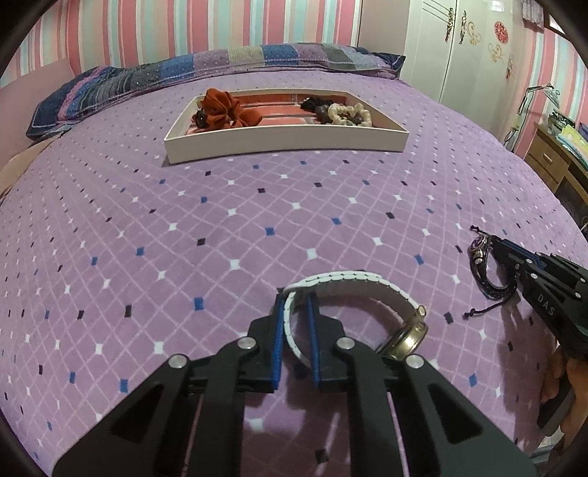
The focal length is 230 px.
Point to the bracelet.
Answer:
[488, 286]

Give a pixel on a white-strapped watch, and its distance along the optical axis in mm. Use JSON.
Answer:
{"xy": [367, 280], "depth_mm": 121}

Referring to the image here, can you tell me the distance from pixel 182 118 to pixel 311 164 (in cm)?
22.7

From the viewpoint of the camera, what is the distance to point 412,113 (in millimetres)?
469

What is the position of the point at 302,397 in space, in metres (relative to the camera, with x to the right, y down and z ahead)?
(0.004, 0.079, 0.095)

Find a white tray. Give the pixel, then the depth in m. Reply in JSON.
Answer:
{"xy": [286, 143], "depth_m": 0.259}

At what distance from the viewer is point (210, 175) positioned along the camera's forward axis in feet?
0.727

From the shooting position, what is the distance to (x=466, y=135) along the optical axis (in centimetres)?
43.4

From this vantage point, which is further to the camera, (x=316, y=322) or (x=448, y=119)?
(x=448, y=119)

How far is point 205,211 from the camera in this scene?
0.182 m

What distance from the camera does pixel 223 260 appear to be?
149mm

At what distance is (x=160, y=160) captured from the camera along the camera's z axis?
9.78 inches

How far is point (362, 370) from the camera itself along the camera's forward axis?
60 mm

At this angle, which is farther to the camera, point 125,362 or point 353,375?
point 125,362

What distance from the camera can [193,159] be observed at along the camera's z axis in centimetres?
24.6

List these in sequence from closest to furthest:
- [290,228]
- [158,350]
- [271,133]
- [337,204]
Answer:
[158,350], [290,228], [337,204], [271,133]

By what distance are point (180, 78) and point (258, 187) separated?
38.67 inches

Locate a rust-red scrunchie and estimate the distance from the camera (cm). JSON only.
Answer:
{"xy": [224, 110], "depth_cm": 24.7}

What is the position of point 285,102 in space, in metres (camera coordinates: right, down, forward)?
(-0.019, -0.294, 0.418)

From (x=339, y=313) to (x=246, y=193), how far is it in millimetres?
133

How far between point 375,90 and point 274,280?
805mm
